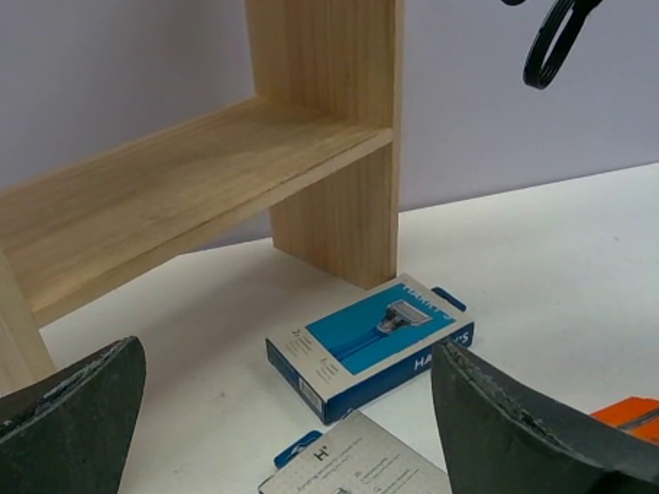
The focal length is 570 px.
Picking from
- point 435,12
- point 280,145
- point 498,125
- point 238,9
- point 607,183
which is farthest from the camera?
point 607,183

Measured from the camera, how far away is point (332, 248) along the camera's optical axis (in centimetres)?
71.1

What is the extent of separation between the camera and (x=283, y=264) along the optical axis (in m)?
0.758

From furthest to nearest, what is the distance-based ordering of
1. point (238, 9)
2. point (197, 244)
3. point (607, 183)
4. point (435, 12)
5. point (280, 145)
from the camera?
point (607, 183), point (435, 12), point (238, 9), point (280, 145), point (197, 244)

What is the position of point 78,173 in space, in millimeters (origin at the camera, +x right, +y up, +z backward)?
(-229, 67, -515)

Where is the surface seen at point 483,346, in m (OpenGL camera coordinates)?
(0.163, -0.107, -0.608)

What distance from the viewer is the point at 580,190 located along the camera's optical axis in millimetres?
897

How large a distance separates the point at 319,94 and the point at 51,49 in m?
0.303

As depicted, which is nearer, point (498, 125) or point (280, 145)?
point (280, 145)

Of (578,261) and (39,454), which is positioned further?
(578,261)

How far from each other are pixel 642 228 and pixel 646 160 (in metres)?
0.234

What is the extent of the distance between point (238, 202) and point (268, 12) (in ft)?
0.882

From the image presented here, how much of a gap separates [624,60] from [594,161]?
15.7 centimetres

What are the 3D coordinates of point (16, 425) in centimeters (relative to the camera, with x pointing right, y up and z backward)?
(-4.8, -2.7, -8.4)

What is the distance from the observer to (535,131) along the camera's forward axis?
873 mm

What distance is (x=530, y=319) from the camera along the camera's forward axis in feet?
2.108

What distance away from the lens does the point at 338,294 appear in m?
0.696

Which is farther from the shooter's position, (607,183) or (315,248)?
(607,183)

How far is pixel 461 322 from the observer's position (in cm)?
59.1

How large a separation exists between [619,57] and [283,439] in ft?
2.385

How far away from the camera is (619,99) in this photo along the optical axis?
34.98 inches

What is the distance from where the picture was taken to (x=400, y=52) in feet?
1.771

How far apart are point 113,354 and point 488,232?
733mm
